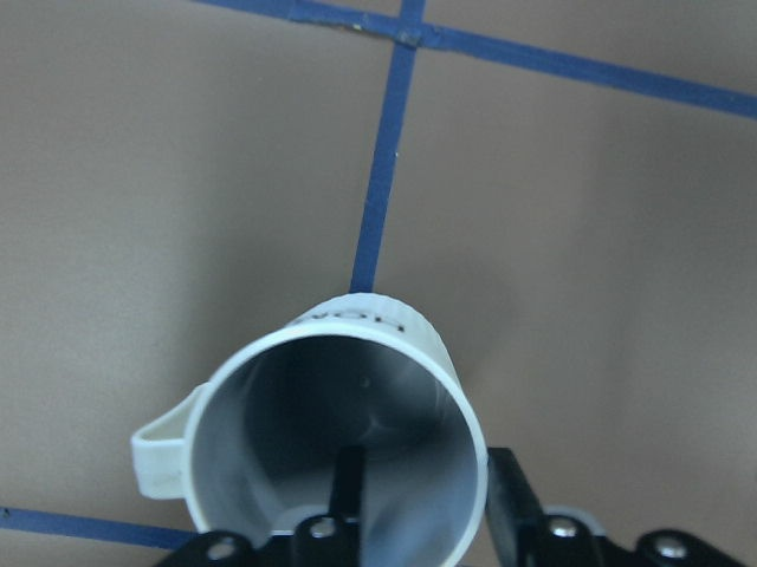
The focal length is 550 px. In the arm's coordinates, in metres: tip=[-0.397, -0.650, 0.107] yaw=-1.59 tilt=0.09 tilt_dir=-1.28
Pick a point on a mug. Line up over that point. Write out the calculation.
Mug: pixel (243, 440)
Going straight down, the gripper lands at: (391, 397)
Gap right in the picture ≈ -0.057 m
Gap up in the picture ≈ 0.004 m
Picture right, in the arm's axes = (cos(yaw), sin(yaw)) = (cos(-1.59), sin(-1.59)) = (-0.019, -1.000)
Picture up, in the arm's axes = (-sin(yaw), cos(yaw)) = (1.000, -0.019)
Move = gap right * picture right + gap up * picture up = -0.057 * (-0.019, -1.000) + 0.004 * (1.000, -0.019) = (0.005, 0.057) m
New position = tip + move = (-0.397, -0.650) + (0.005, 0.057) = (-0.392, -0.593) m
Length of the move = sqrt(0.005^2 + 0.057^2) = 0.057 m
Lined up to begin with (within 0.02 m)? 0.057 >= 0.02, so no
